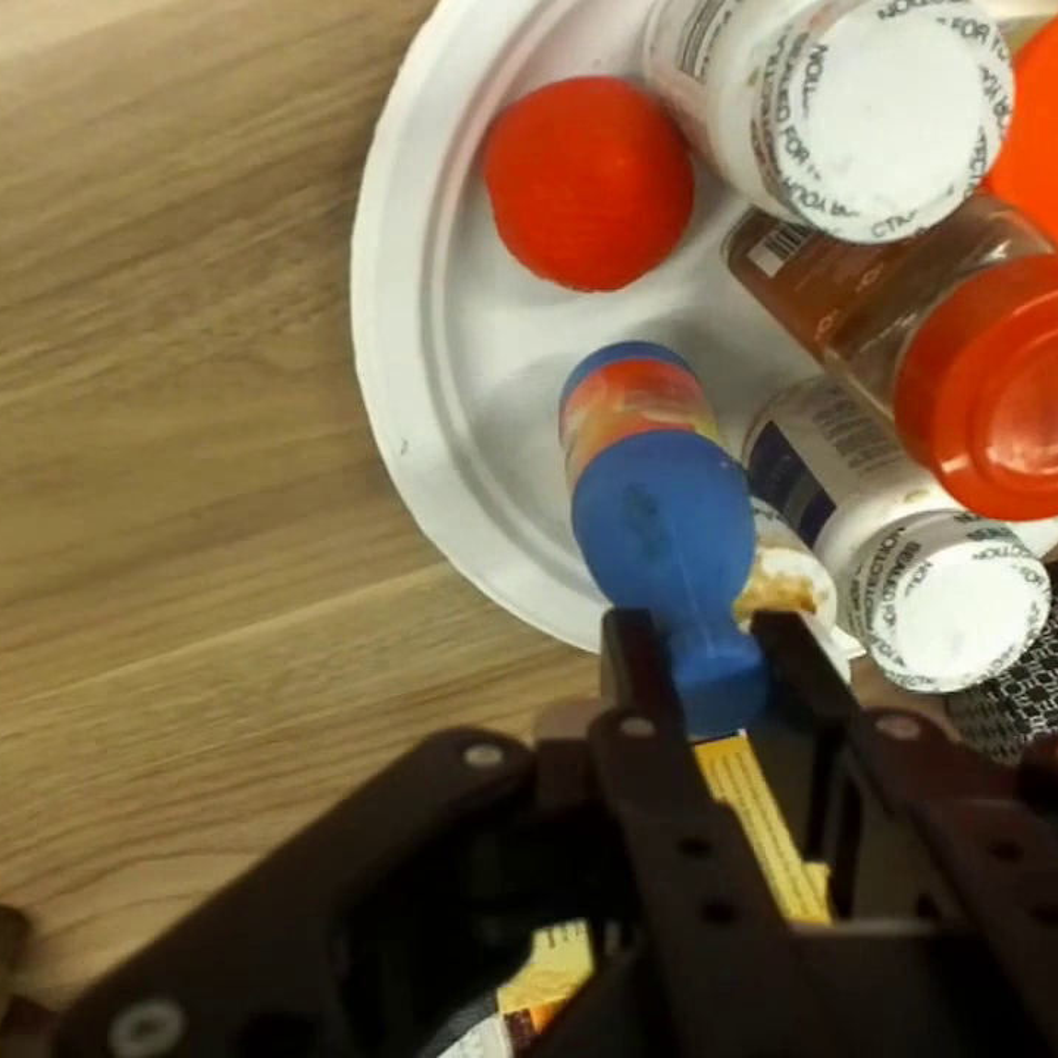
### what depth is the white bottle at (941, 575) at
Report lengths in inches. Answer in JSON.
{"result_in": 8.7}

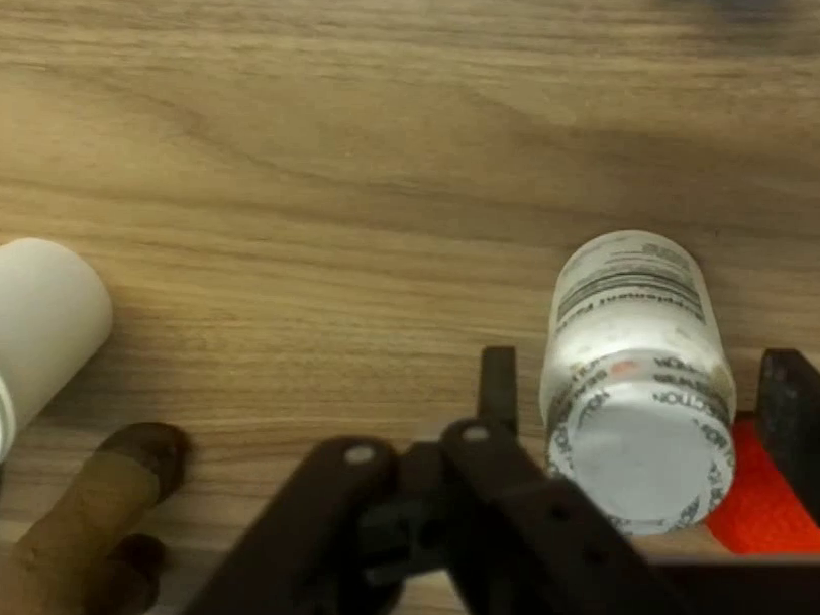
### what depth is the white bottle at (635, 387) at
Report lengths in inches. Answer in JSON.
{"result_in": 5.9}

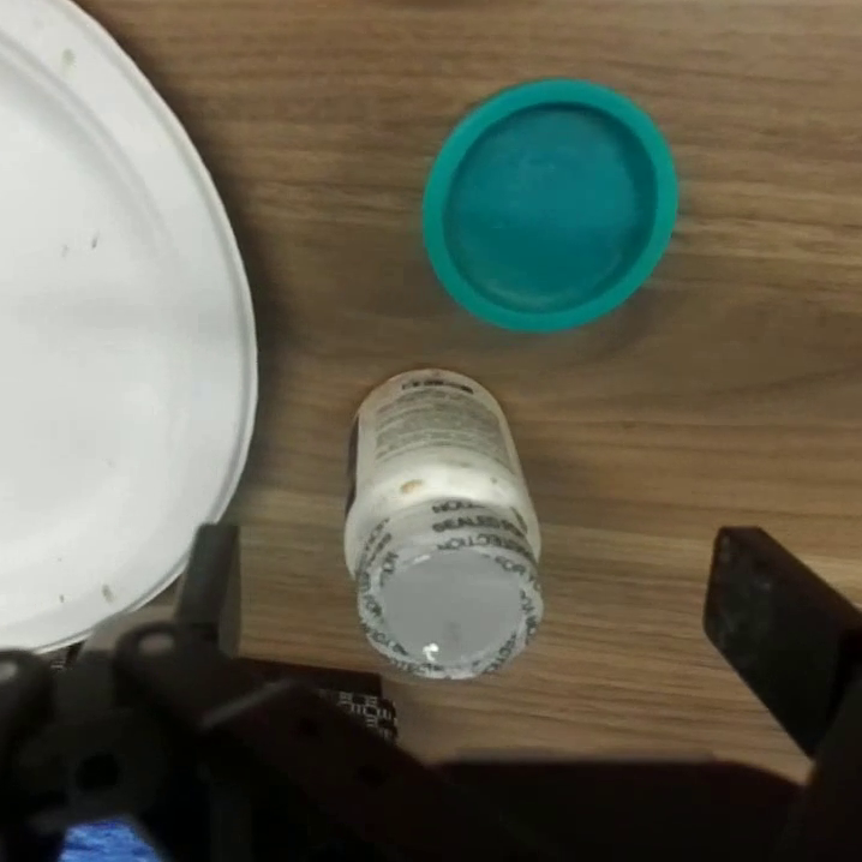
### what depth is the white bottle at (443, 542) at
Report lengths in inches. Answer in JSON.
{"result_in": 7.2}

